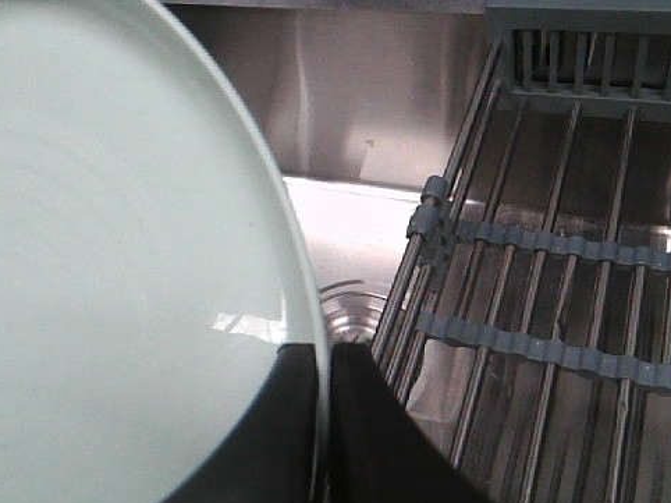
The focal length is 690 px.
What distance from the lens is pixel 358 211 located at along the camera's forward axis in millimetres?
632

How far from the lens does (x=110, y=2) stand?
139mm

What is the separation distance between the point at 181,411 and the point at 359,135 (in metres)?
0.48

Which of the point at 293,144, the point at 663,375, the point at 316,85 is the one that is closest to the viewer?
the point at 663,375

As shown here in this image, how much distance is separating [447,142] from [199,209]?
1.459 feet

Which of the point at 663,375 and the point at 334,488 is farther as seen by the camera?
the point at 663,375

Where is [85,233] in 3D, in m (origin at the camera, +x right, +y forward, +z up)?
(-0.055, 0.150, 0.004)

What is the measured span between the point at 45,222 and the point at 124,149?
2.5 centimetres

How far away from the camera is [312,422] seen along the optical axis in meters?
0.09

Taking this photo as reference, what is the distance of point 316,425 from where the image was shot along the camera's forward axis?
100 mm

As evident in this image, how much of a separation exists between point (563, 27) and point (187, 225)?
0.36m

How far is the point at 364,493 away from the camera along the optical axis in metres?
0.07

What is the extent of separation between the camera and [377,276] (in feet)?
1.91

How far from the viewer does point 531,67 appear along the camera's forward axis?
1.516 feet

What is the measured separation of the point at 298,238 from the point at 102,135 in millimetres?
54

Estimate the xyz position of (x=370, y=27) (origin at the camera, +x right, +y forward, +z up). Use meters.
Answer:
(0.026, 0.507, 0.168)

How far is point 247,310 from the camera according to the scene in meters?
0.14

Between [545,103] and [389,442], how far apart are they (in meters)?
0.43

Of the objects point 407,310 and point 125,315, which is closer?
point 125,315

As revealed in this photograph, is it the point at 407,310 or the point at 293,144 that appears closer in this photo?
the point at 407,310

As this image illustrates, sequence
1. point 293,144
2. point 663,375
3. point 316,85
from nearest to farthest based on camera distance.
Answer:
1. point 663,375
2. point 316,85
3. point 293,144

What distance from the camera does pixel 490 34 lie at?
45.7 centimetres

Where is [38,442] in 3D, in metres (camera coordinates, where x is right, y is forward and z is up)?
(-0.065, 0.151, -0.041)
